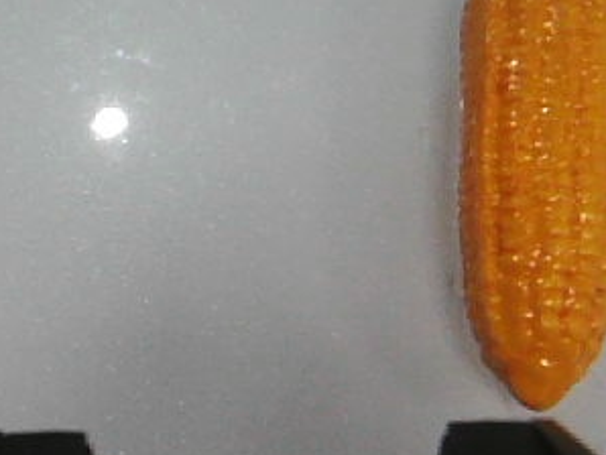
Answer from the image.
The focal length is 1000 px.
Input: Pixel column 332, row 336 is how far from pixel column 444, row 224, in inches? Roughly is fine. Write numbers in words.
Output: two inches
Input: Determine whether pixel column 550, row 61 is positioned farther from the camera than pixel column 226, row 163.
Output: no
Input: Less than 9 inches from the camera: is that where pixel column 29, row 100 is?
Output: no
Input: Tell me the distance from the viewpoint to pixel column 399, row 352. In inches, please. Roughly is fine. Write numbers in words.
Output: eleven inches
